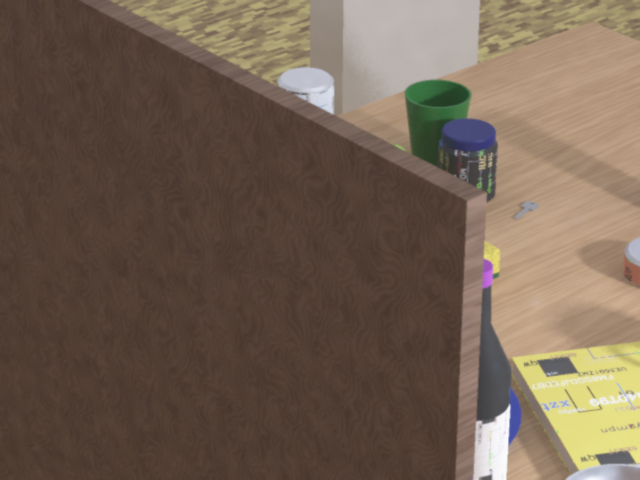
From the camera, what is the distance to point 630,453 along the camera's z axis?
2320 mm

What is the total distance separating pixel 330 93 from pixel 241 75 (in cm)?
112.2

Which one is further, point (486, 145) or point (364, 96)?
point (364, 96)

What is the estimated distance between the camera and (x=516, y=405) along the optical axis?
2.410m

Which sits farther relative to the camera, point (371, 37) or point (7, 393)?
point (371, 37)

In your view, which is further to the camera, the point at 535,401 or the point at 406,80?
the point at 406,80

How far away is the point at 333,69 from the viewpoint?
422.6 cm

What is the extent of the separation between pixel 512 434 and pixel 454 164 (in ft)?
1.783

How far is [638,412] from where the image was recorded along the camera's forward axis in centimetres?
238.7

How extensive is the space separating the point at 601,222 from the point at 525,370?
0.407m

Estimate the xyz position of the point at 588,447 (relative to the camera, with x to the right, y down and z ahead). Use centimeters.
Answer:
(28.1, 21.7, 232.9)

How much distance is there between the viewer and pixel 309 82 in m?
2.909

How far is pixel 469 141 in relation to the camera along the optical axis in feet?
9.171

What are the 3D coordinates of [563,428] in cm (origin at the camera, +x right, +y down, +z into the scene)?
(25.8, 20.0, 236.0)

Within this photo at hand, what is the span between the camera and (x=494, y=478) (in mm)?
2184

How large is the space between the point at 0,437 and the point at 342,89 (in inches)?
78.85

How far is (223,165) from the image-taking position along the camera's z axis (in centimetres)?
183.7
